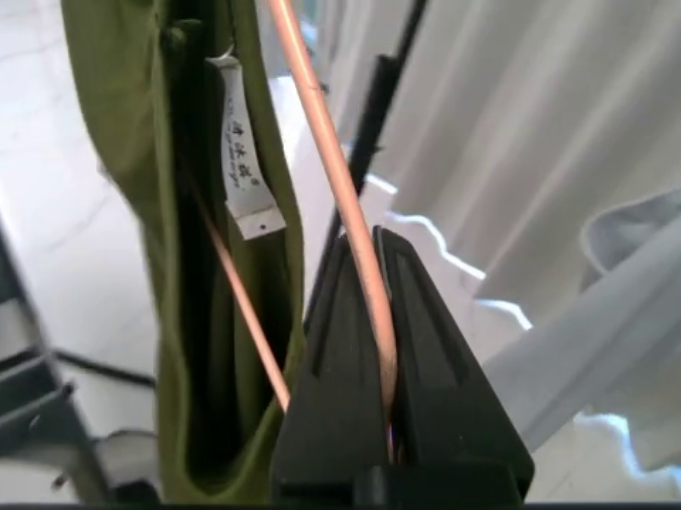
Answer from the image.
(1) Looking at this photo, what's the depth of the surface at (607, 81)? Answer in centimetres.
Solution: It's about 98.9 centimetres away.
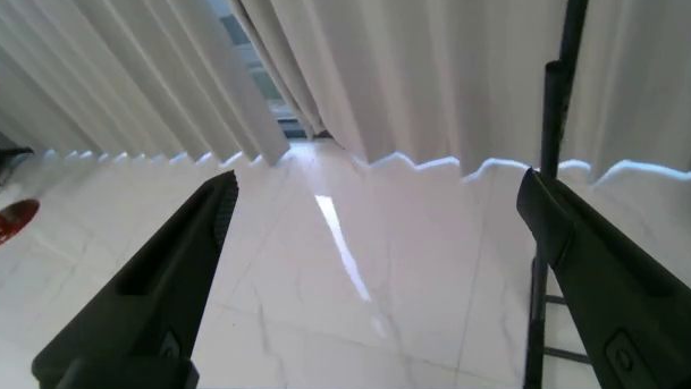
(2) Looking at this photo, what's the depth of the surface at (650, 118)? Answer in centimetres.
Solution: It's about 104.8 centimetres away.
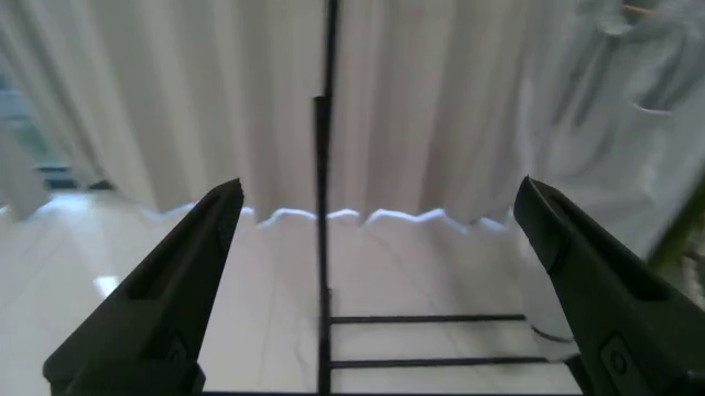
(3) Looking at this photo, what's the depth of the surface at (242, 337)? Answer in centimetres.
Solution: It's about 106.3 centimetres away.
